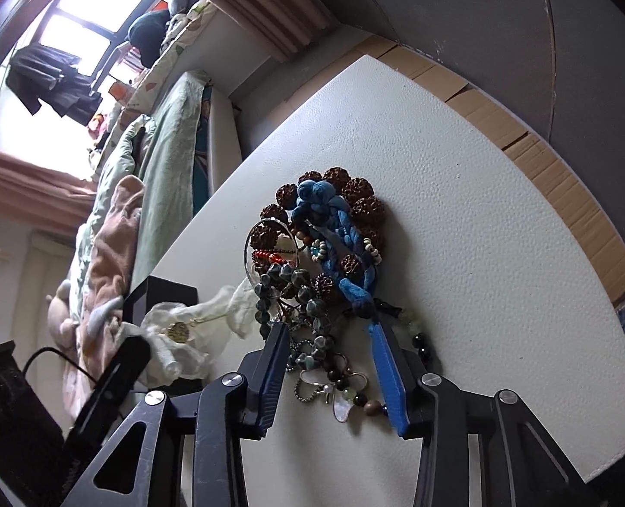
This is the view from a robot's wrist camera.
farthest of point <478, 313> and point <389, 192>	Point <389, 192>.
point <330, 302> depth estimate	0.15 m.
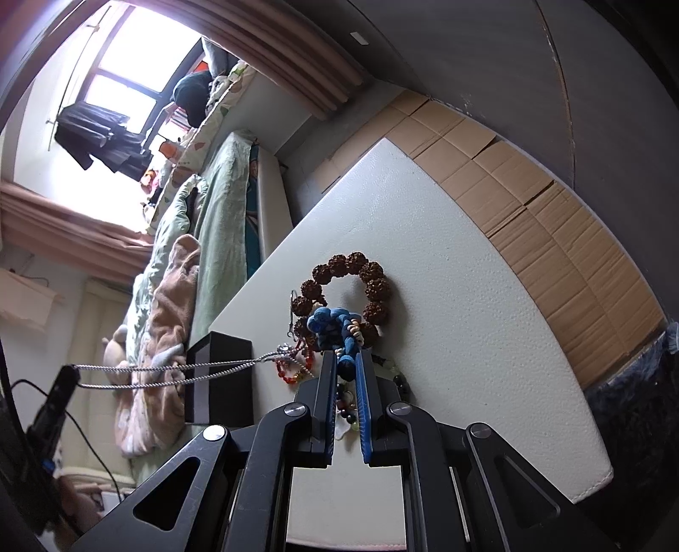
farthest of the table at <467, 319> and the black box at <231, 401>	The black box.
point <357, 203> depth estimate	0.26 m.
